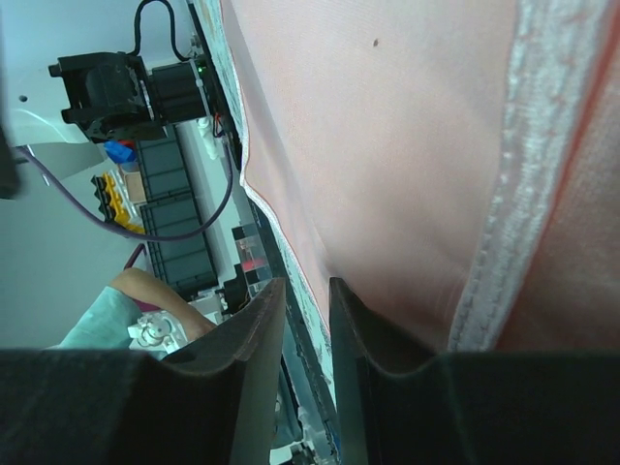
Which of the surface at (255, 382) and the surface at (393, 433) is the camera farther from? the surface at (255, 382)
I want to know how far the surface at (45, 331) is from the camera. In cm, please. about 232.7 cm
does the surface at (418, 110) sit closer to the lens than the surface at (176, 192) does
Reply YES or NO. YES
